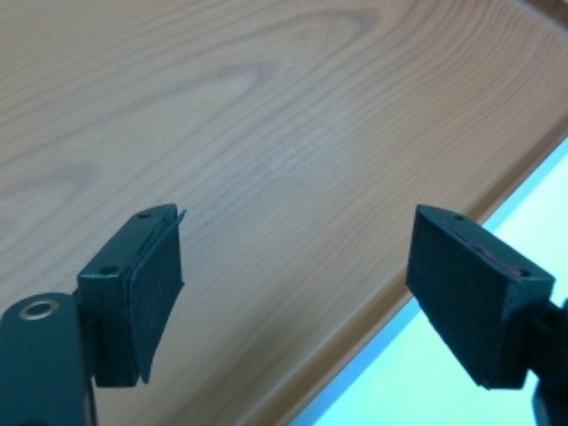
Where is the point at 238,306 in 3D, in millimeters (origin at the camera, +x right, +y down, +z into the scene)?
(-17, 35, 145)

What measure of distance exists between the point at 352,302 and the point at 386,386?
0.104ft

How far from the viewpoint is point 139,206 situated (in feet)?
0.513

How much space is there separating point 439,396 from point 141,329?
11.8cm

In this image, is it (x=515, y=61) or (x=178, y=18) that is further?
(x=515, y=61)

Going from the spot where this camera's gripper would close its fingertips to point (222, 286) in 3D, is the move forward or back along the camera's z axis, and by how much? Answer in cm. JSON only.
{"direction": "forward", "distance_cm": 3.4}

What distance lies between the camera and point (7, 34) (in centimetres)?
18.4

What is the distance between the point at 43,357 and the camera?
5.4cm

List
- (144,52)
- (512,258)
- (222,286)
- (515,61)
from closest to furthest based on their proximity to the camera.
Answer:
(512,258) → (222,286) → (144,52) → (515,61)

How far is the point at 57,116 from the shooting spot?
168 millimetres

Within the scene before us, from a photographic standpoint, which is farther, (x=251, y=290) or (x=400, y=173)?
(x=400, y=173)

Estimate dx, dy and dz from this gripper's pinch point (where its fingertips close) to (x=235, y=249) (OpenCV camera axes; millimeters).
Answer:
(-22, 7, 41)

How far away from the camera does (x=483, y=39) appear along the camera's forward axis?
0.228 m

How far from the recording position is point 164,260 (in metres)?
0.086

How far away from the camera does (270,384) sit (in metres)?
0.136

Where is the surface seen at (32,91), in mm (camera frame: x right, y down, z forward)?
(-118, -57, 172)

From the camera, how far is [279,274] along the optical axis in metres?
0.153

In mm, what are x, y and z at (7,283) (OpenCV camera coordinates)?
(-103, 26, 136)

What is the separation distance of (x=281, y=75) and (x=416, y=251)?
0.423ft

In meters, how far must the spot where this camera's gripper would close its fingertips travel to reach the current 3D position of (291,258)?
0.044

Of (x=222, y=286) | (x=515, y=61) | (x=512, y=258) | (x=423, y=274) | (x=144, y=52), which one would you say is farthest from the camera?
(x=515, y=61)

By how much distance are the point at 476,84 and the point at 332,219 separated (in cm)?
11.9

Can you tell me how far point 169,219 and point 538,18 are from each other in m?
0.263

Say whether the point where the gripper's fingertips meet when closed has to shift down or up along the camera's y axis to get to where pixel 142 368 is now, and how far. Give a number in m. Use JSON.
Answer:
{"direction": "down", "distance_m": 0.023}

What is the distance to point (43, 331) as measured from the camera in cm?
5.9

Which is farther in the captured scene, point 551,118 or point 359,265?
point 551,118

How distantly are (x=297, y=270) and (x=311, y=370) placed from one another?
37 millimetres
